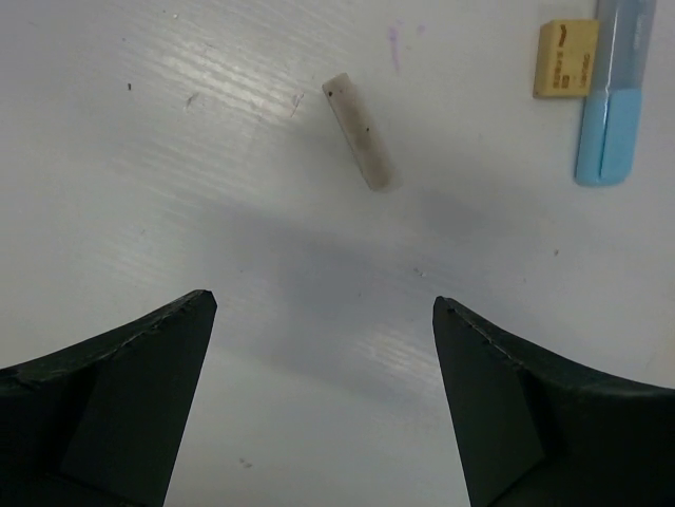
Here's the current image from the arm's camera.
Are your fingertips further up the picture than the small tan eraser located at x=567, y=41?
No.
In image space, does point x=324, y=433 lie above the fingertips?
No.
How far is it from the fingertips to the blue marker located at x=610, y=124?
Looks like 0.162 m.
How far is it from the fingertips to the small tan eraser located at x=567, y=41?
Looks like 0.162 m.
